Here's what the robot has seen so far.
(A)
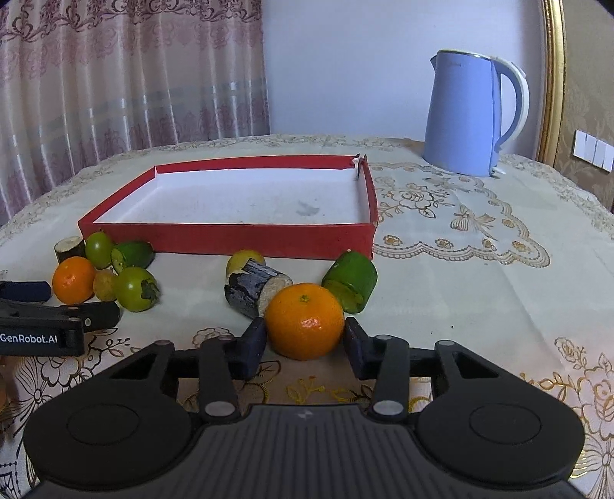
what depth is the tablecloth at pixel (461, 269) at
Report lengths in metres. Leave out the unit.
0.216
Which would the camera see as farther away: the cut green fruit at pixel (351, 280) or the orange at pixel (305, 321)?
cut green fruit
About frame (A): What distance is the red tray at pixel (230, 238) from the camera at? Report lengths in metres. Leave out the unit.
0.225
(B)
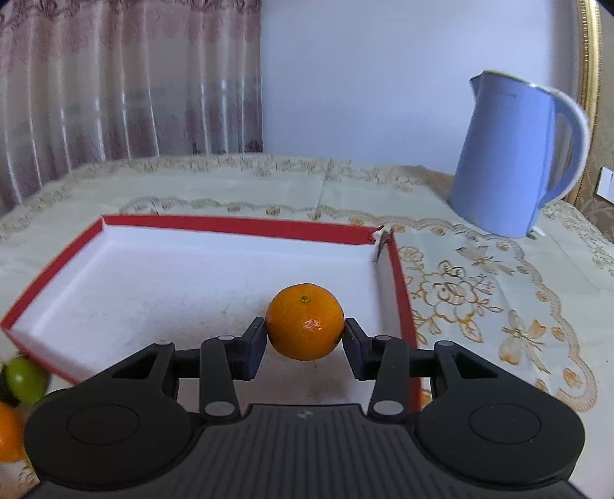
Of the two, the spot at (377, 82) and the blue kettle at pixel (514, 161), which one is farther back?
spot at (377, 82)
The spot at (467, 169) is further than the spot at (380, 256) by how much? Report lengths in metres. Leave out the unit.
0.092
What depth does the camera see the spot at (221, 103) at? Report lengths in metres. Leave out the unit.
1.029
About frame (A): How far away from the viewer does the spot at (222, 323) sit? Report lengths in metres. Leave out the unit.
0.176
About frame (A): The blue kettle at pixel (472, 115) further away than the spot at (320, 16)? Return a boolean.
false
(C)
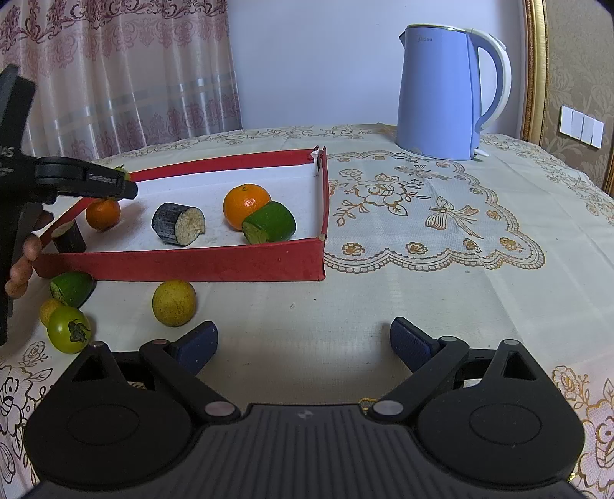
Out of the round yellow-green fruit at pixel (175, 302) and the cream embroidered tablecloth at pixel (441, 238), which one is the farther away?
cream embroidered tablecloth
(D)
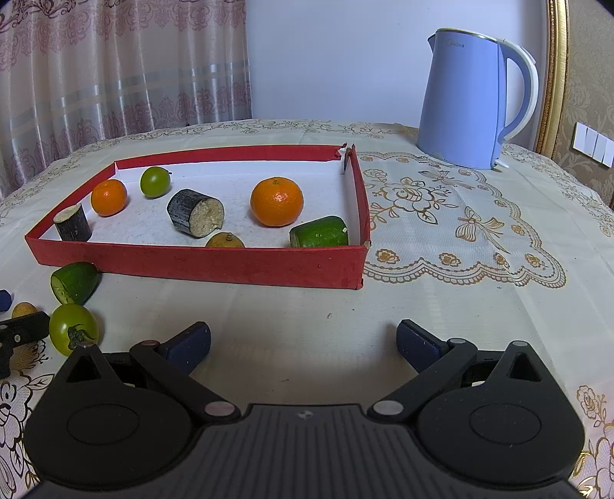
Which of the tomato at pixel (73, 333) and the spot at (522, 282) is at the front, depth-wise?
tomato at pixel (73, 333)
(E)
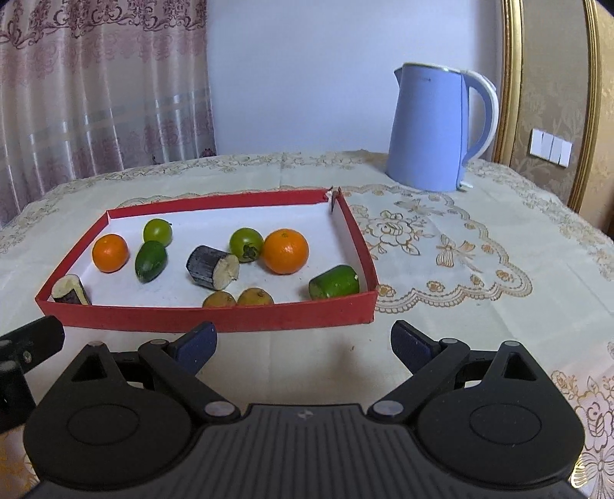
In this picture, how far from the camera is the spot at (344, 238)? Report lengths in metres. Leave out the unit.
0.300
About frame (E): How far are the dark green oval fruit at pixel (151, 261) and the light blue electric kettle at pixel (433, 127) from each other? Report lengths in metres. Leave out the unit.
0.452
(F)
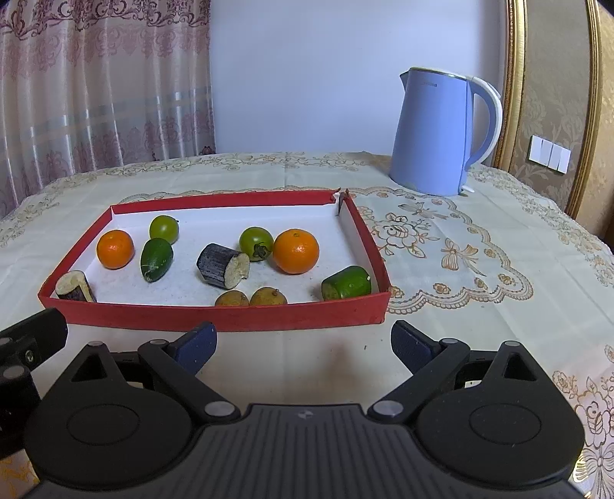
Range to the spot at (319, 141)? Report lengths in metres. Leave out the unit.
1.091
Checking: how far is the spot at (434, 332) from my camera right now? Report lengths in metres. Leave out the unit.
0.210
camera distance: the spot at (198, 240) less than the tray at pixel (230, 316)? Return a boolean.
false
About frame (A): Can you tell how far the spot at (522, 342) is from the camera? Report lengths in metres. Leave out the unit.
0.144
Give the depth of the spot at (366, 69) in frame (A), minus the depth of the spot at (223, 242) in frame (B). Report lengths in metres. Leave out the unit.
0.672
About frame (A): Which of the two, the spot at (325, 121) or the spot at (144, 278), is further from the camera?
spot at (325, 121)
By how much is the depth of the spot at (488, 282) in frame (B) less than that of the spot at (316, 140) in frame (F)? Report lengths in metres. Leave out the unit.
0.843
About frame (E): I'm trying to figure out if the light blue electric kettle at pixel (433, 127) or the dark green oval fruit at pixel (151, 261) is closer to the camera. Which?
dark green oval fruit
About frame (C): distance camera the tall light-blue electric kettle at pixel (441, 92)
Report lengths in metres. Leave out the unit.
0.349
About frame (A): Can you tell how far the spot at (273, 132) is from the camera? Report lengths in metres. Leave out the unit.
1.323
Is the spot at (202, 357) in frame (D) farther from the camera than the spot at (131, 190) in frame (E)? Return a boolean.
false
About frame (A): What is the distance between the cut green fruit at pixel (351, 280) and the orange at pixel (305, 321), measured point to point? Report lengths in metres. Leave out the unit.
0.055
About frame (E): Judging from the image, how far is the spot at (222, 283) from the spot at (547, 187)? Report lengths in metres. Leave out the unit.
1.042
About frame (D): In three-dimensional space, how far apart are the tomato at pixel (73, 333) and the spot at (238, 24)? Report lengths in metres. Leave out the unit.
1.379
